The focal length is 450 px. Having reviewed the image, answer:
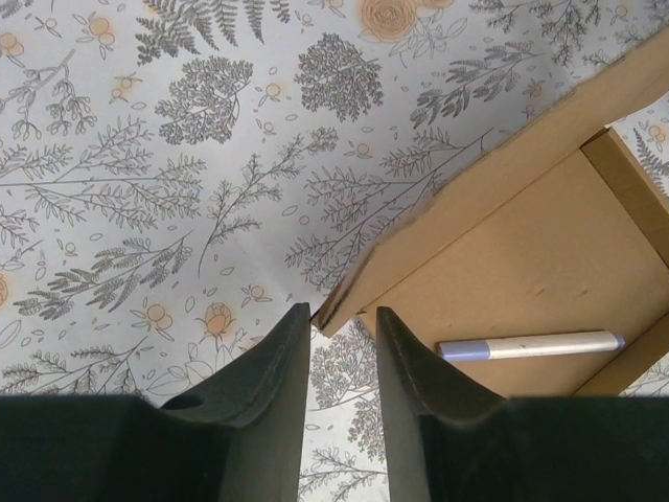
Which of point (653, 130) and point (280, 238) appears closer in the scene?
point (280, 238)

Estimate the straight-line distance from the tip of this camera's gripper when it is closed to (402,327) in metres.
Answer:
0.033

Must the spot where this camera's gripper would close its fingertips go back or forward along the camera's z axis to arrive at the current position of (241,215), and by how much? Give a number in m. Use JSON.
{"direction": "forward", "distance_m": 0.145}

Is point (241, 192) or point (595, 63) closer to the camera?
point (241, 192)

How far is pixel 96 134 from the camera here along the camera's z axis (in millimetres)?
295

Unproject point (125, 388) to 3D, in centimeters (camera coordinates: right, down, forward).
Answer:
(-12.8, 8.4, 27.8)

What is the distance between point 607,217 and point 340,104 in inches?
7.87

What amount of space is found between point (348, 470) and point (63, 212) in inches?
9.52

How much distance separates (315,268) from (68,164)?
6.72 inches

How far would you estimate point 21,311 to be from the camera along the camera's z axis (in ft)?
0.921

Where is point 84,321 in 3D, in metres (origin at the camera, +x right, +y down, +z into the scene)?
(-0.155, 0.044, 0.282)

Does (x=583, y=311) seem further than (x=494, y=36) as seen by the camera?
No

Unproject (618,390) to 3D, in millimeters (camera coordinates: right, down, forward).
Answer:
(176, 87, 269)

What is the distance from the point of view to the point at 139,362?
0.280 metres

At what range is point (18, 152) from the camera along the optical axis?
0.292m

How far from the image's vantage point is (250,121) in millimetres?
301

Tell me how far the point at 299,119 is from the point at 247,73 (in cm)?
4.7

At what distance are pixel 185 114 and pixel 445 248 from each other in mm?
192

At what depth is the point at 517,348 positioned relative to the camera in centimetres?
27.9

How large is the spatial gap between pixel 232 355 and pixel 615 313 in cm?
25.5

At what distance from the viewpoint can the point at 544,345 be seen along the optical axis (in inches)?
11.03

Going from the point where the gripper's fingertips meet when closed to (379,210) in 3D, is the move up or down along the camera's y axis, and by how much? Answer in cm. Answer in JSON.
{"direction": "up", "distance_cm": 4.7}

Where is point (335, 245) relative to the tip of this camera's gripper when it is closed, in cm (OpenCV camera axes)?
(-0.3, -2.4, 14.5)

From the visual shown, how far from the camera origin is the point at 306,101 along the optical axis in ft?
0.999

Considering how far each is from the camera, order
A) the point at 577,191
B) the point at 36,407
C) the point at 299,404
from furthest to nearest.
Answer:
the point at 577,191
the point at 299,404
the point at 36,407

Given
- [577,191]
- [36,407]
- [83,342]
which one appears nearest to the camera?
[36,407]

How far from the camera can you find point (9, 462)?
0.031m
